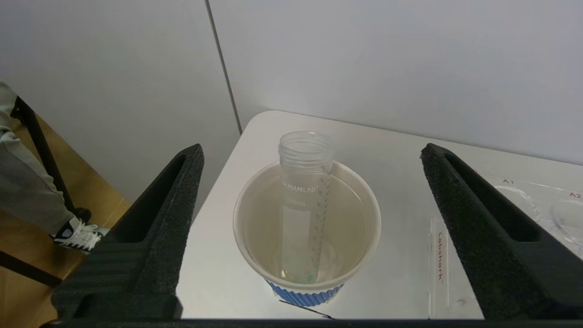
Query: how far past the point at (208, 214) is the point at (172, 84), depth-wise
Result: Roughly 97 millimeters
Query: Estimate the distance between the camera and the point at (72, 20).
Result: Roughly 332 millimeters
Query: Based on this photo, what's the distance between the point at (72, 20) and the point at (172, 84)?
Result: Roughly 125 millimeters
Query: Which is closer to the camera if you compare the point at (416, 242) and the point at (93, 175)?
Result: The point at (416, 242)
Query: What depth does the camera see the point at (328, 82) at?
Result: Roughly 297 millimeters
